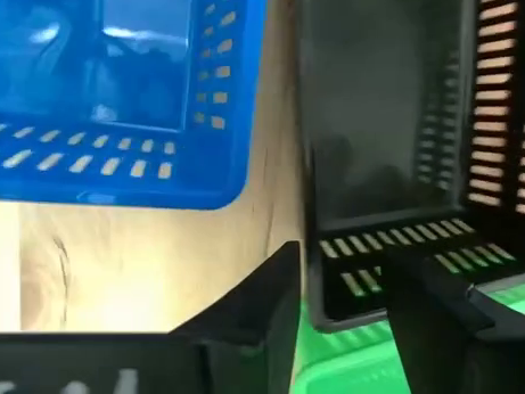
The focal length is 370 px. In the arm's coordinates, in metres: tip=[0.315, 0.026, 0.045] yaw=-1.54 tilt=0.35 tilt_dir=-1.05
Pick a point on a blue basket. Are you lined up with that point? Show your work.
Blue basket: at (104, 70)
Where the gripper would land: (296, 209)
Error right in the picture ≈ -0.070 m
Error up in the picture ≈ 0.056 m
Picture right, in the arm's axes = (cos(yaw), sin(yaw)) = (cos(-1.54), sin(-1.54)) = (0.031, -1.000)
Picture up, in the arm's axes = (-sin(yaw), cos(yaw)) = (1.000, 0.031)
Move = error right × picture right + error up × picture up = -0.070 × (0.031, -1.000) + 0.056 × (1.000, 0.031) = (0.054, 0.072) m
Target = tip + move = (0.315, 0.026) + (0.054, 0.072) = (0.369, 0.098) m
Length of the move = √(0.054² + 0.072²) = 0.090 m
Lined up (within 0.02 m)? 0.090 ≥ 0.02, so no
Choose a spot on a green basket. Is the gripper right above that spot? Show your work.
Green basket: at (344, 352)
Where the gripper would land: (296, 209)
Error right in the picture ≈ 0.001 m
Error up in the picture ≈ -0.036 m
Picture right, in the arm's axes = (cos(yaw), sin(yaw)) = (cos(-1.54), sin(-1.54)) = (0.031, -1.000)
Picture up, in the arm's axes = (-sin(yaw), cos(yaw)) = (1.000, 0.031)
Move = error right × picture right + error up × picture up = 0.001 × (0.031, -1.000) + (-0.036) × (1.000, 0.031) = (-0.036, -0.002) m
Target = tip + move = (0.315, 0.026) + (-0.036, -0.002) = (0.279, 0.024) m
Length of the move = √((-0.036)² + (-0.002)²) = 0.036 m
Lined up (within 0.02 m)? 0.036 ≥ 0.02, so no
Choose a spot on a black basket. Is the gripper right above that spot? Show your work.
Black basket: at (451, 74)
Where the gripper would land: (296, 209)
Error right in the picture ≈ 0.077 m
Error up in the picture ≈ 0.060 m
Picture right, in the arm's axes = (cos(yaw), sin(yaw)) = (cos(-1.54), sin(-1.54)) = (0.031, -1.000)
Picture up, in the arm's axes = (-sin(yaw), cos(yaw)) = (1.000, 0.031)
Move = error right × picture right + error up × picture up = 0.077 × (0.031, -1.000) + 0.060 × (1.000, 0.031) = (0.062, -0.075) m
Target = tip + move = (0.315, 0.026) + (0.062, -0.075) = (0.377, -0.049) m
Length of the move = √(0.062² + (-0.075)²) = 0.097 m
Lined up (within 0.02 m)? 0.097 ≥ 0.02, so no
